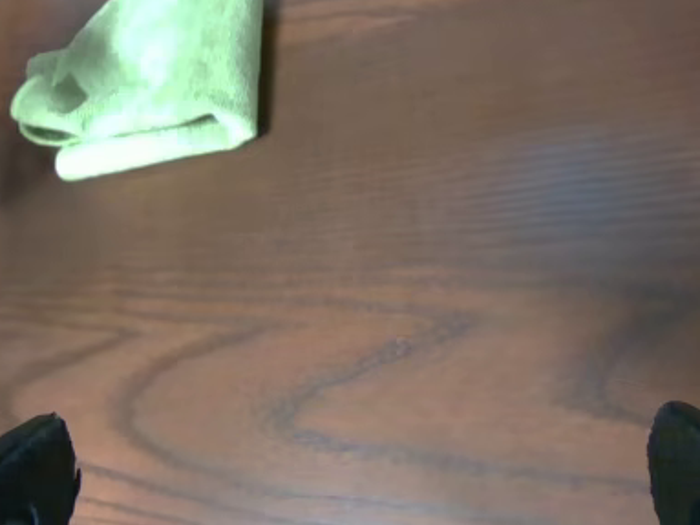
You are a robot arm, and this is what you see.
Query: between the point at column 640, row 321 and the point at column 28, row 165 which is further from camera
Result: It's the point at column 28, row 165.
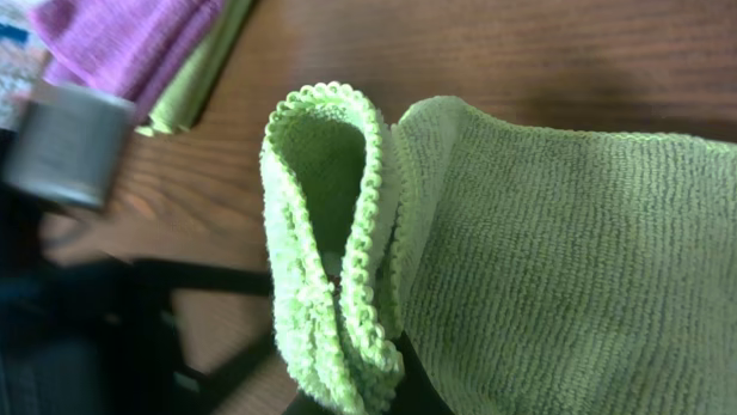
Query: between the point at column 627, row 14 and the point at column 136, row 201 which is further from camera
Result: It's the point at column 136, row 201.
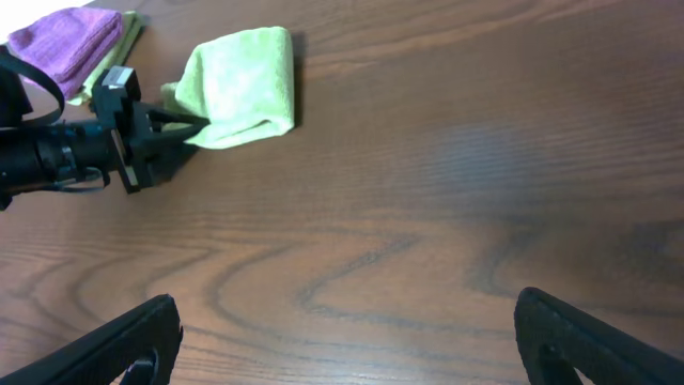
Query: between the point at column 477, row 263 and the point at column 267, row 139 which is further from camera
Result: It's the point at column 267, row 139.
